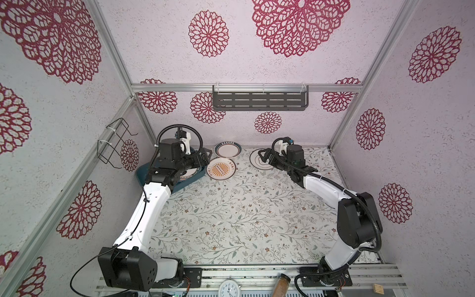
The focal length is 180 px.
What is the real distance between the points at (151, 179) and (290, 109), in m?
0.751
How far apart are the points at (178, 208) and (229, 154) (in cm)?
44.7
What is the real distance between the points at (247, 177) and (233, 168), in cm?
10.3
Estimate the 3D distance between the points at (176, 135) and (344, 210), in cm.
57.1
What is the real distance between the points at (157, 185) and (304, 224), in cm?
71.6
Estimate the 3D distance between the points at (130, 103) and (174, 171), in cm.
60.4
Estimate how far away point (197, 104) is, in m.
1.043
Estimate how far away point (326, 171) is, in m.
1.121
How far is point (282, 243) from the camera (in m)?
0.847
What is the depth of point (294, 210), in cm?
95.3
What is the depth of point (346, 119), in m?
1.093
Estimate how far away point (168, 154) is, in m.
0.563
